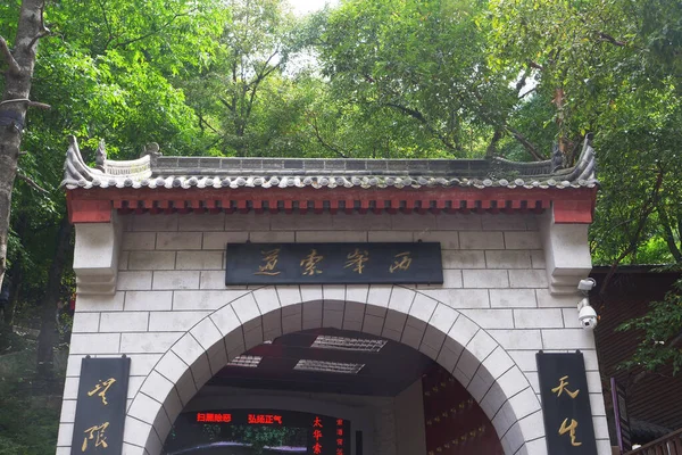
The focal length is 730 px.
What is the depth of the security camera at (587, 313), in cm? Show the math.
Edge pixels: (579, 302), (594, 328)
Real span ≈ 29.9 cm
Span in the image = sqrt((594 - 579)^2 + (328 - 302)^2) = 30 px
Depth = focal length * real span / span in the image = 730 * 29.9 / 30 = 727.6 cm
